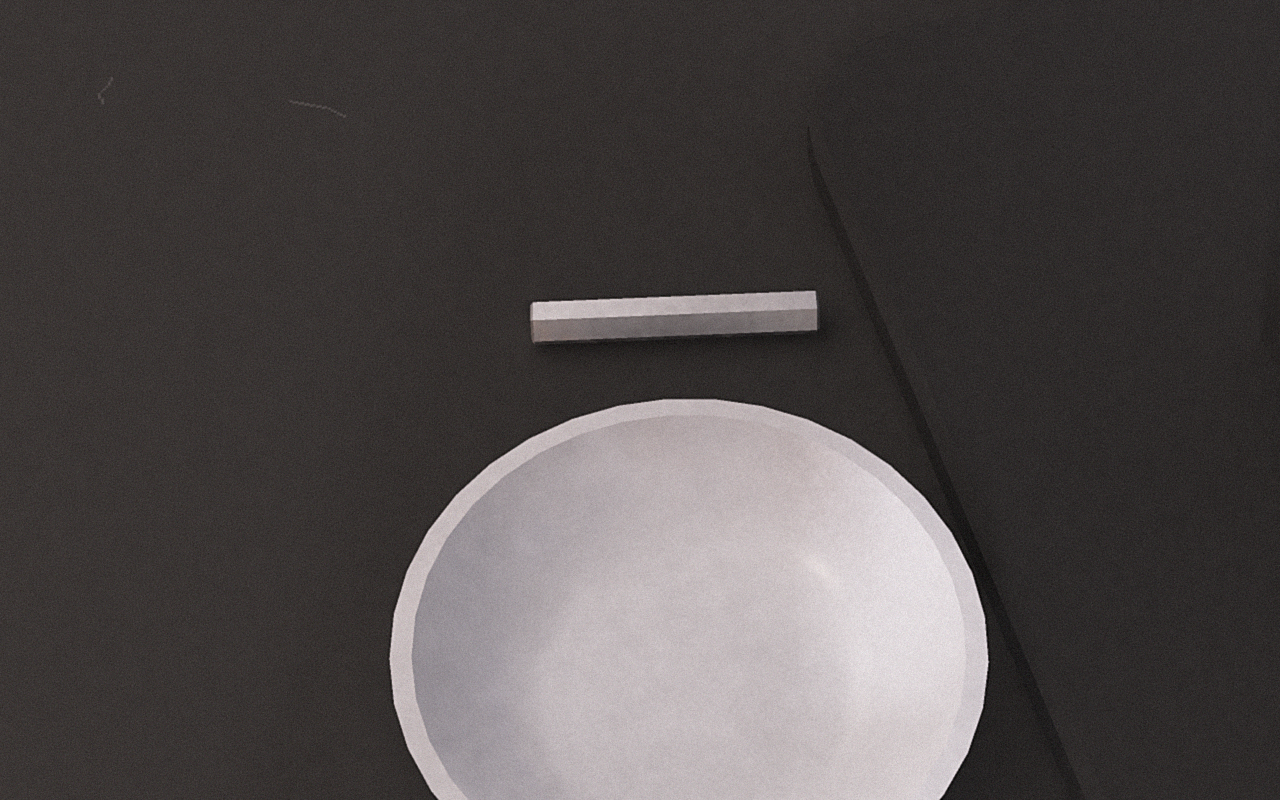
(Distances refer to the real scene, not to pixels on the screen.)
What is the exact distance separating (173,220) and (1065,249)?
0.150 metres

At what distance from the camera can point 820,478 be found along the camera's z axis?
33.2 centimetres

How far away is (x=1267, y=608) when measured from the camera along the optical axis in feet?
1.058

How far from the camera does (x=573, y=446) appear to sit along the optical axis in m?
0.333

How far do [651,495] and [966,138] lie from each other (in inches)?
3.48

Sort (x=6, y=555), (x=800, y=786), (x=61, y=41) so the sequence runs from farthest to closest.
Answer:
(x=61, y=41), (x=6, y=555), (x=800, y=786)

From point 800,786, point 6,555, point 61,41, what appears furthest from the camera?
point 61,41

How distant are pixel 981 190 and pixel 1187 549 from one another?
0.074m

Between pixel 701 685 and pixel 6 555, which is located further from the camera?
pixel 6 555

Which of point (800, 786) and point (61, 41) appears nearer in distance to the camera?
point (800, 786)

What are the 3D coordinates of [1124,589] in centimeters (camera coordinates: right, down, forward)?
(7.0, 2.7, 32.5)

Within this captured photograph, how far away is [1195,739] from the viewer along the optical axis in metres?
0.310

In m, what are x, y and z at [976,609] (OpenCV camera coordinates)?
(0.047, 0.029, 0.313)

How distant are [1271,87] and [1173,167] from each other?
1.03 inches

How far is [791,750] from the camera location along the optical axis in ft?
1.041

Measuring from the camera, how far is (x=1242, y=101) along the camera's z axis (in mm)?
382

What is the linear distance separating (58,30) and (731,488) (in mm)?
164

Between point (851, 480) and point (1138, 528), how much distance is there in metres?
0.043

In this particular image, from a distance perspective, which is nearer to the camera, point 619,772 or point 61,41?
point 619,772

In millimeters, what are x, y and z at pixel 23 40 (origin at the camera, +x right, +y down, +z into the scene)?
(-112, -66, 412)

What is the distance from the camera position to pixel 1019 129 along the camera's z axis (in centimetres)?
37.9

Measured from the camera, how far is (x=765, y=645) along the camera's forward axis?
328 millimetres

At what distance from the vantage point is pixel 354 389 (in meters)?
0.362
